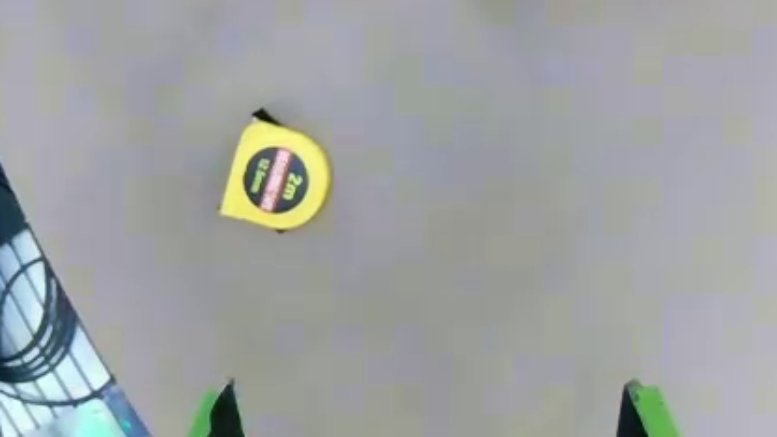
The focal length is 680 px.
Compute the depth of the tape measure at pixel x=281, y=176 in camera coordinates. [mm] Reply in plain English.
The tape measure at pixel x=281, y=176 appears at a camera distance of 387mm.
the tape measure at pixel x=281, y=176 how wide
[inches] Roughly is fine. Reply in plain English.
The real width of the tape measure at pixel x=281, y=176 is roughly 2in.
